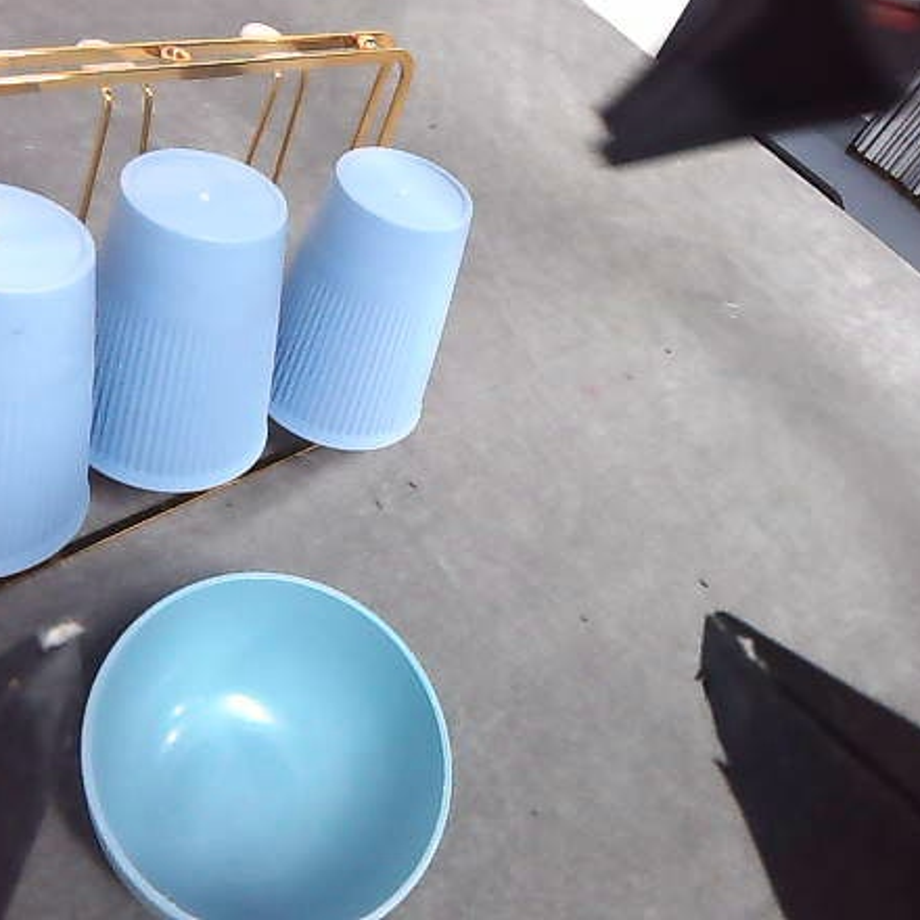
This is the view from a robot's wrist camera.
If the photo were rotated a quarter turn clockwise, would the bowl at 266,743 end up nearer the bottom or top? top
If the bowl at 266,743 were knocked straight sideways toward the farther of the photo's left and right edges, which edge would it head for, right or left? right
